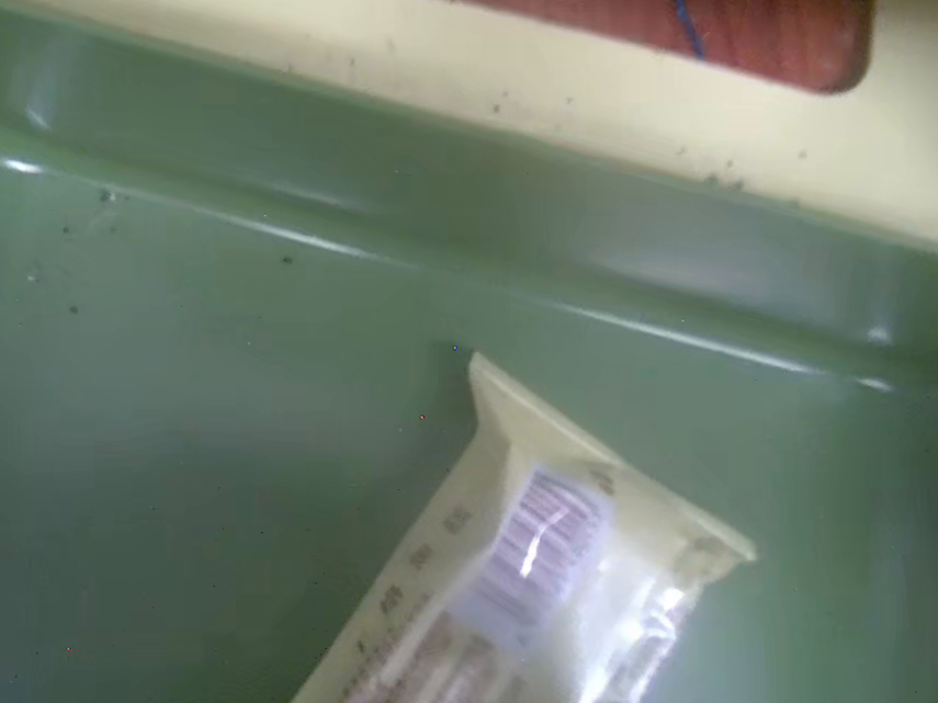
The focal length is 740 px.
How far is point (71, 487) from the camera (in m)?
0.125
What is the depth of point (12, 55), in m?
0.107
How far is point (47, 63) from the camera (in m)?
0.106
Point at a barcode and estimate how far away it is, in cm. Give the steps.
Location: (554, 526)
Edges: (488, 639), (580, 487)
Apparent size = sqrt((580 - 488)**2 + (639 - 487)**2) = 178 px
Real size ~ 2.7 cm
Depth = focal length * real size / apparent size = 740 * 2.7 / 178 = 11.2 cm
